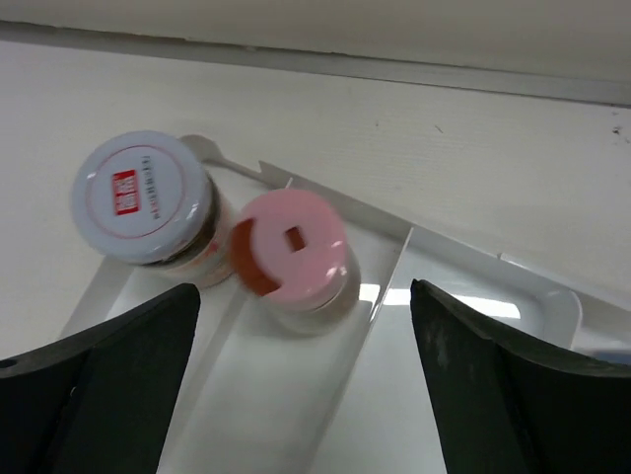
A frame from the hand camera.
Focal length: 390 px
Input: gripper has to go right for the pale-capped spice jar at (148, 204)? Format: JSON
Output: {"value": false}
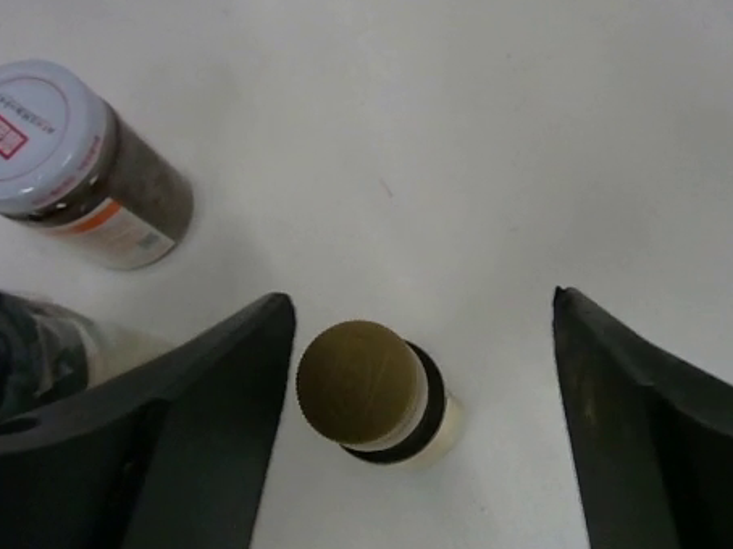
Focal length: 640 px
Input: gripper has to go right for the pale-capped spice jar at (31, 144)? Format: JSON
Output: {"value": false}
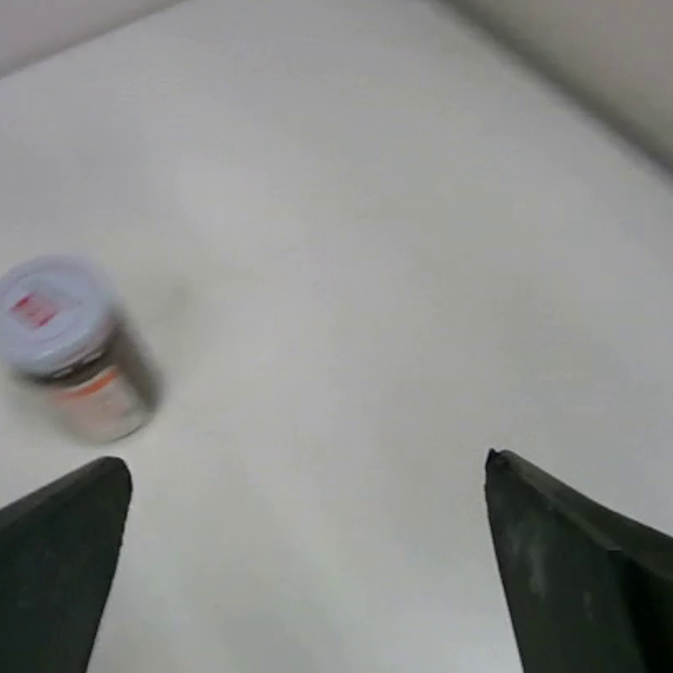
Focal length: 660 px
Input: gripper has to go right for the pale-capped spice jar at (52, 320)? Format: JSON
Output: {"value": false}
